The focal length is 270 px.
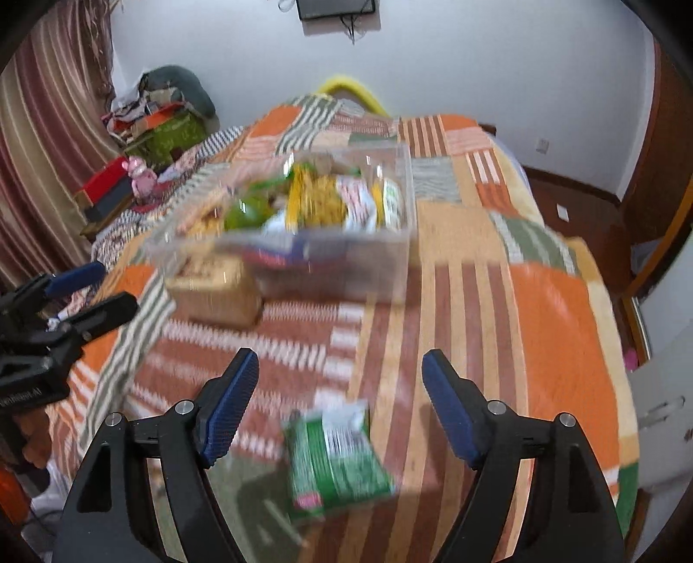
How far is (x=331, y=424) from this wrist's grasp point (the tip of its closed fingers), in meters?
0.040

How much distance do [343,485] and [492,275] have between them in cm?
19.0

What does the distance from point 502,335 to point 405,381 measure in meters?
0.080

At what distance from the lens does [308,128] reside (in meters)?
0.620

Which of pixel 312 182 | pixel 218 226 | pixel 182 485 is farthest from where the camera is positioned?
pixel 218 226

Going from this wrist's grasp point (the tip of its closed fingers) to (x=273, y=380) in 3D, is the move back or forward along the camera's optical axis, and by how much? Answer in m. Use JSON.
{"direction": "forward", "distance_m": 0.048}

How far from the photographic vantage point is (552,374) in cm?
13.8

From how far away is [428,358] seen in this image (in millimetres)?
104

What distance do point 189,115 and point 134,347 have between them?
1735 millimetres

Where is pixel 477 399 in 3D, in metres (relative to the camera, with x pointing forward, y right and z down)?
(0.074, 0.045, 0.036)

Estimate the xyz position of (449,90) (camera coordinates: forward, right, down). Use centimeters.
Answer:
(108.1, 61.0, -108.6)

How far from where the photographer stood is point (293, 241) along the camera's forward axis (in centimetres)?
17.6

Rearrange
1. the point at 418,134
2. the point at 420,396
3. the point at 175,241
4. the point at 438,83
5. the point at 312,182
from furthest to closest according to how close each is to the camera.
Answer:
the point at 438,83 → the point at 418,134 → the point at 175,241 → the point at 312,182 → the point at 420,396

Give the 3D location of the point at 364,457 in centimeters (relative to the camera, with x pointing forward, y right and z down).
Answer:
(11.8, 1.3, 8.8)

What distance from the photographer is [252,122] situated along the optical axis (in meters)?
1.440

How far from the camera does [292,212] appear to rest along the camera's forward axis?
166 mm

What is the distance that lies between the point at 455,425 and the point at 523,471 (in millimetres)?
102

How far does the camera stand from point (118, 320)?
10.9 centimetres

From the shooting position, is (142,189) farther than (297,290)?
Yes

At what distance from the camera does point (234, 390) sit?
8.5 cm

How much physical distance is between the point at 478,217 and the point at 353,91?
1.399 meters

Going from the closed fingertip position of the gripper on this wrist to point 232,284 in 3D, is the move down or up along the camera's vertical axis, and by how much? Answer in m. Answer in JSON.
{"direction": "up", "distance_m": 0.039}

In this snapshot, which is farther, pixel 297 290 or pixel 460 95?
pixel 460 95

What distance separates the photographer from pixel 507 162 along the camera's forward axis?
0.424 m

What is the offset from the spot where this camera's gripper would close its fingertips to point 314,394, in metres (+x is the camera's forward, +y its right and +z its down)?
(0.038, -0.017, 0.034)

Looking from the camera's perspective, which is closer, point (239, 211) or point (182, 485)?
point (182, 485)

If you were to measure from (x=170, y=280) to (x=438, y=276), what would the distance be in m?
0.227
